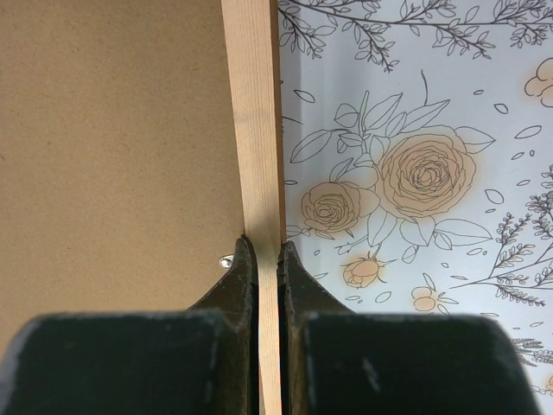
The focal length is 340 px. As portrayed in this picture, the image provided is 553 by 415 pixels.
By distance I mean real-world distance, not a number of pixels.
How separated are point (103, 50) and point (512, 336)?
9.25 inches

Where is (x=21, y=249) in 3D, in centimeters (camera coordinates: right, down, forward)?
(-13.2, 2.1, 17.4)

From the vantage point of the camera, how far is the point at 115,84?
132mm

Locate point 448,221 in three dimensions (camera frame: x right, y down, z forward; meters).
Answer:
(0.077, 0.006, 0.149)

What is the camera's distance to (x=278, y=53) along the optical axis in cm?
12.1

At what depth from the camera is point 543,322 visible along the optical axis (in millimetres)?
170

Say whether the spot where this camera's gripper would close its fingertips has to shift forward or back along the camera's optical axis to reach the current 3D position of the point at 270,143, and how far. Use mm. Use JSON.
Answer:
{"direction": "back", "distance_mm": 26}

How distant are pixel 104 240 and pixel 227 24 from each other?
118mm

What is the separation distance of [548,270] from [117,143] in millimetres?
201

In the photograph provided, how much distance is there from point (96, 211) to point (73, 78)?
60mm

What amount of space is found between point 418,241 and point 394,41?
87 mm

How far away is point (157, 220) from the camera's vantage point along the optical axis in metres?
0.160

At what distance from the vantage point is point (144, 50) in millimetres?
125

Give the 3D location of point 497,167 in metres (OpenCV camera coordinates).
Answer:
(0.089, -0.017, 0.135)

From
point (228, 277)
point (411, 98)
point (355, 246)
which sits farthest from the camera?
point (355, 246)

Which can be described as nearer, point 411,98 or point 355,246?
point 411,98

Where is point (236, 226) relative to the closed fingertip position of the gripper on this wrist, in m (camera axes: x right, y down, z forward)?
(-0.016, -0.009, 0.009)

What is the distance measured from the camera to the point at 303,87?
0.129 meters

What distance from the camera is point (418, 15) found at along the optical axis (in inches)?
4.44

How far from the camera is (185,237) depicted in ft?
0.534

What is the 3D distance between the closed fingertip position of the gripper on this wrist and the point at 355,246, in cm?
4.2

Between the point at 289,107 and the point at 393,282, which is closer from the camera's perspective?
the point at 289,107

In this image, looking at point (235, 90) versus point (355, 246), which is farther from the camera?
point (355, 246)

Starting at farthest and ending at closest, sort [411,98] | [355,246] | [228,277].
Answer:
[355,246], [411,98], [228,277]

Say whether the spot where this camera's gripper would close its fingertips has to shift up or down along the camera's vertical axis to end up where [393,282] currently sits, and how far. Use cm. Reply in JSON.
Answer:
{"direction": "down", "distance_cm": 1.9}

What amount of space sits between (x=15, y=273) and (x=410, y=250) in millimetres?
208

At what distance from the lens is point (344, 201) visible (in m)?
0.150
